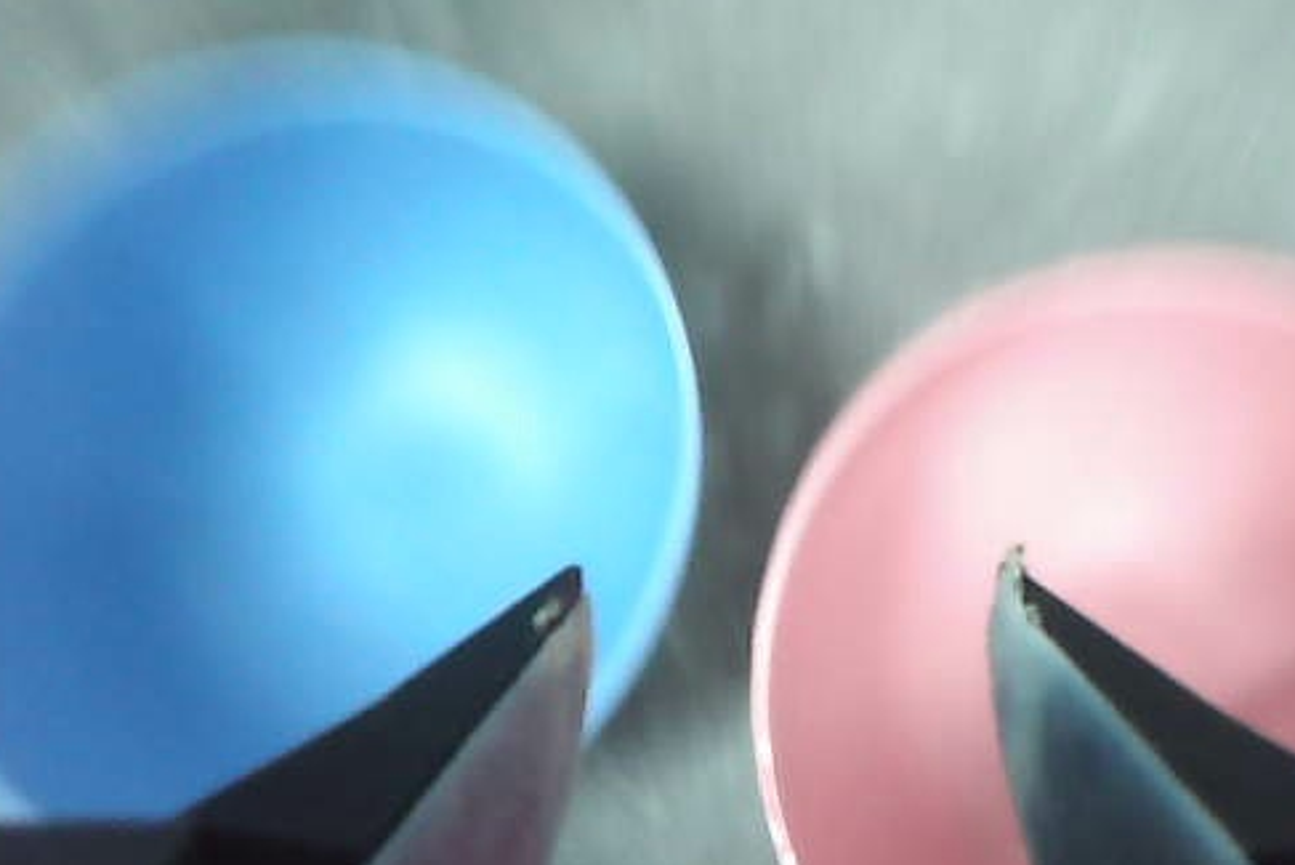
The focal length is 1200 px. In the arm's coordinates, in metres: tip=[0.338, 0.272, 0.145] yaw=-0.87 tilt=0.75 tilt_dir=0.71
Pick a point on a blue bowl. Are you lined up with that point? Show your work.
Blue bowl: at (267, 421)
Spot straight below the gripper: (788, 675)
Error right in the image ≈ -0.115 m
Error up in the image ≈ 0.059 m
Image right, in the arm's axes = (cos(yaw), sin(yaw)) = (cos(-0.87), sin(-0.87)) = (0.645, -0.764)
Image up, in the arm's axes = (-sin(yaw), cos(yaw)) = (0.764, 0.645)
Move = error right × image right + error up × image up = -0.115 × (0.645, -0.764) + 0.059 × (0.764, 0.645) = (-0.029, 0.126) m
Target = tip + move = (0.338, 0.272) + (-0.029, 0.126) = (0.309, 0.398) m
Distance to move = √((-0.029)² + 0.126²) = 0.129 m
Lined up (within 0.02 m)? 0.129 ≥ 0.02, so no
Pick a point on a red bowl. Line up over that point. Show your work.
Red bowl: at (1197, 610)
Spot straight below the gripper: (788, 675)
Error right in the image ≈ 0.089 m
Error up in the image ≈ 0.022 m
Image right, in the arm's axes = (cos(yaw), sin(yaw)) = (cos(-0.87), sin(-0.87)) = (0.645, -0.764)
Image up, in the arm's axes = (-sin(yaw), cos(yaw)) = (0.764, 0.645)
Move = error right × image right + error up × image up = 0.089 × (0.645, -0.764) + 0.022 × (0.764, 0.645) = (0.074, -0.054) m
Target = tip + move = (0.338, 0.272) + (0.074, -0.054) = (0.412, 0.218) m
Distance to move = √(0.074² + (-0.054)²) = 0.092 m
Lined up before moving (within 0.02 m)? 0.092 ≥ 0.02, so no
